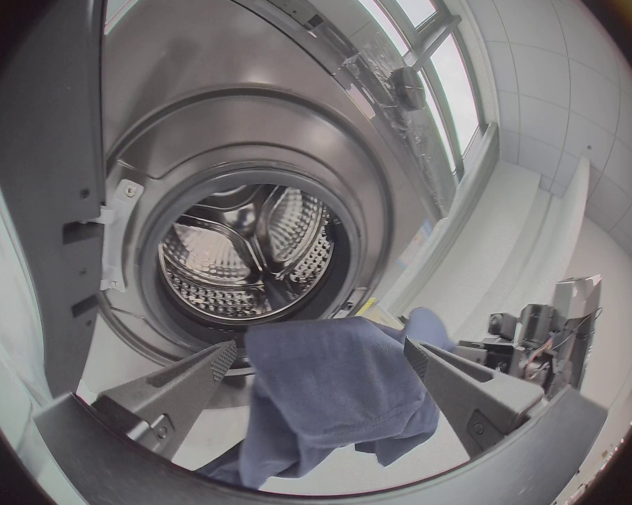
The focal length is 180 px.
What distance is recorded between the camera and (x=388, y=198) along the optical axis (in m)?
0.25

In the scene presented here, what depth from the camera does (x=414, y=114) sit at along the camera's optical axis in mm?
187

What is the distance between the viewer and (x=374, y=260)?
1.056ft

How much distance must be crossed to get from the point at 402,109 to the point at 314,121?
4.71 inches

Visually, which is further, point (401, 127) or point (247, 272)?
point (247, 272)

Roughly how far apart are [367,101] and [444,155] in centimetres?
21.1

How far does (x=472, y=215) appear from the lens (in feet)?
6.26

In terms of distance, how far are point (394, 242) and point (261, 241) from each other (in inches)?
14.28

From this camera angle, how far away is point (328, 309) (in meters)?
0.33

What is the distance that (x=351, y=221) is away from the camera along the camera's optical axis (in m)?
0.24

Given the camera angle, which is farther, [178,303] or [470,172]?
[470,172]

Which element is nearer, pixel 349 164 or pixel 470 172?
pixel 349 164

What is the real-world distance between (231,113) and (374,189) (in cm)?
19.7

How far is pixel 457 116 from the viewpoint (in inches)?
47.50

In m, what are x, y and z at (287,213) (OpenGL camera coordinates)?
(-0.084, 0.116, -0.516)

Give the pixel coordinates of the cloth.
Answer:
[331,389]

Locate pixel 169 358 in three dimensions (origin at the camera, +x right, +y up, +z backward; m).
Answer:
(-0.242, -0.176, -0.217)

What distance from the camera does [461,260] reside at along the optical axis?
1.91 metres
